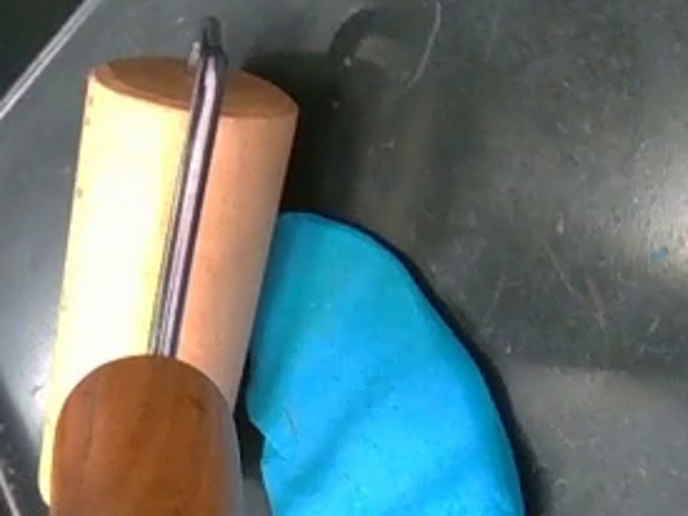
Input: What's the z-distance of the spot at pixel column 191, row 439 from the camera? Give it in cm. A rough figure will do. Leave out the unit.
Output: 15
Input: What's the z-distance of the spot at pixel column 586, row 256 from the camera? Give it in cm. A rough figure will do. Leave out the unit.
Output: 19
Input: What's the z-distance of the spot at pixel column 33, row 409 from the camera? Give it in cm. A rough figure will do. Leave out the unit.
Output: 30
Input: What's the z-distance of the spot at pixel column 13, row 78 from the camera? Give it in cm. A rough figure will do. Leave out the unit.
Output: 28
Input: What's the z-distance of the spot at pixel column 278, row 514 from the camera? Give it in cm. A rough figure will do. Leave out the unit.
Output: 23
Input: What's the z-distance of the spot at pixel column 83, row 271 from the camera? Give it in cm. A rough figure will do. Leave out the unit.
Output: 20
Input: Check whether the distance from the camera to the spot at pixel column 128, row 169 is below 30cm.
Output: yes
